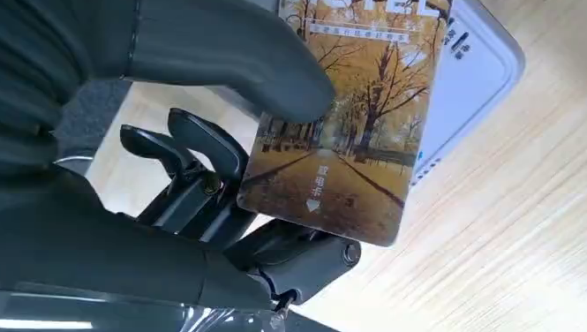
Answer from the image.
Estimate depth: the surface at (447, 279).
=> ~25.2 centimeters
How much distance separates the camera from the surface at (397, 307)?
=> ~26.8 centimeters
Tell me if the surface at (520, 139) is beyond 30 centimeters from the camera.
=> No
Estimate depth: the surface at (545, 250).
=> ~23.6 centimeters
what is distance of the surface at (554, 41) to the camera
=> ~16.9 centimeters
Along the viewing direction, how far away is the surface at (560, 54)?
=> ~17.2 centimeters
